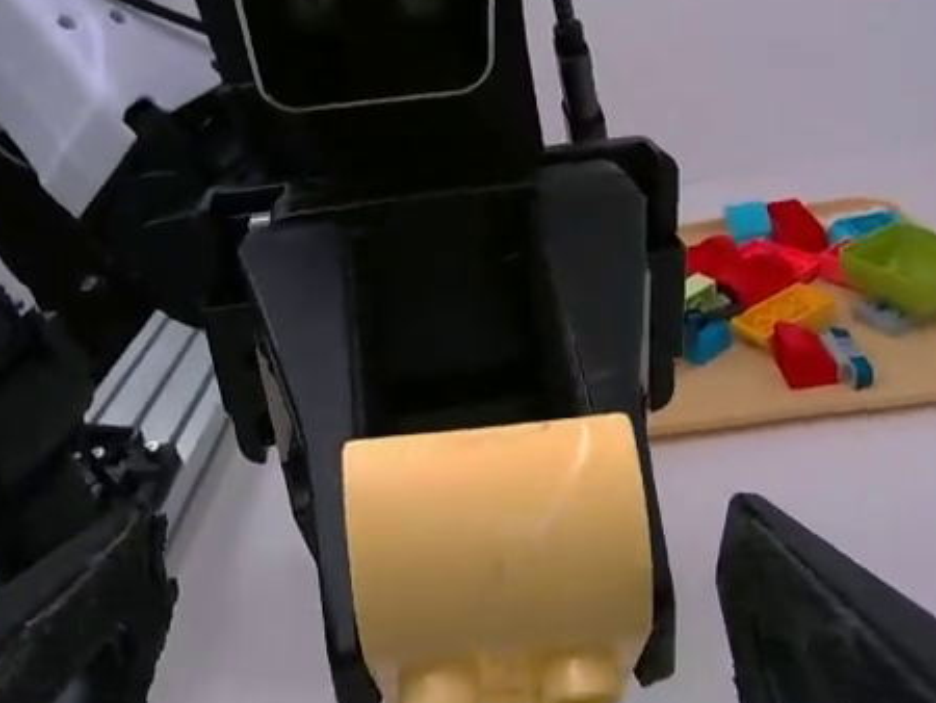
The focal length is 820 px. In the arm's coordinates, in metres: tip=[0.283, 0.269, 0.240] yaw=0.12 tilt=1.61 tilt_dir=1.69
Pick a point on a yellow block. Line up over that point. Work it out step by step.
Yellow block: pixel (498, 535)
Where the gripper would land: (443, 543)
Error right in the picture ≈ 0.007 m
Error up in the picture ≈ -0.004 m
Picture right, in the arm's axes = (cos(yaw), sin(yaw)) = (cos(0.12), sin(0.12)) = (0.993, 0.120)
Picture up, in the arm's axes = (-sin(yaw), cos(yaw)) = (-0.120, 0.993)
Move = error right × picture right + error up × picture up = 0.007 × (0.993, 0.120) + (-0.004) × (-0.120, 0.993) = (0.007, -0.003) m
Target = tip + move = (0.283, 0.269) + (0.007, -0.003) = (0.290, 0.266) m
Distance to move = √(0.007² + (-0.003)²) = 0.008 m
Already lined up (within 0.02 m)? 0.008 < 0.02, so yes
